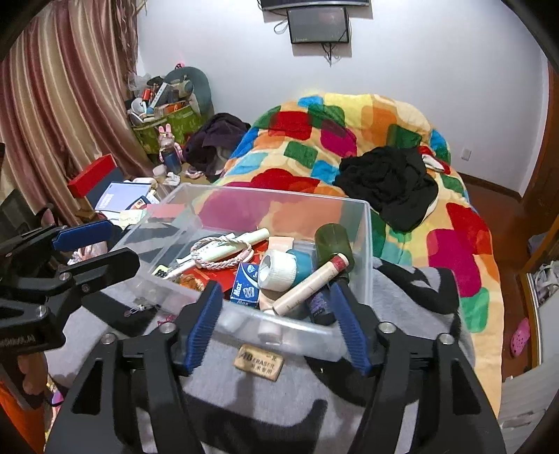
pixel 273,178 camera distance: 516 mm
pixel 336,385 camera distance: 147 mm
pixel 395,319 camera distance: 184 mm
pixel 412,221 camera distance: 452 mm
pixel 304,223 camera distance: 266 mm
